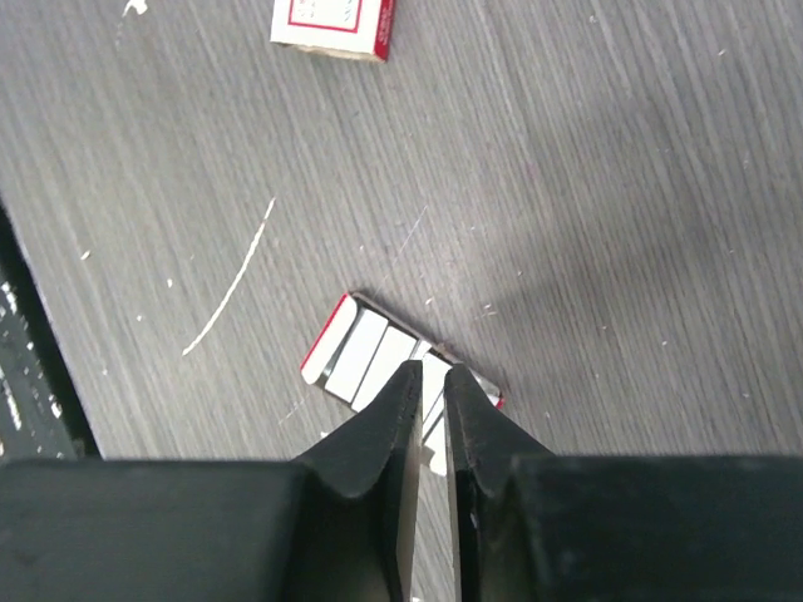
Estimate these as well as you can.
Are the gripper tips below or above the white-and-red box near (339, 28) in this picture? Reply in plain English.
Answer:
In the picture, the gripper tips are below the white-and-red box near (339, 28).
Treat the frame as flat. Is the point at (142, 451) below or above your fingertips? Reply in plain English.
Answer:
The point at (142, 451) appears below the fingertips in the frame.
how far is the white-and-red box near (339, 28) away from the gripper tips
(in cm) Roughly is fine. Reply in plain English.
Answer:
Right now, the white-and-red box near (339, 28) is 12 centimeters from the gripper tips.
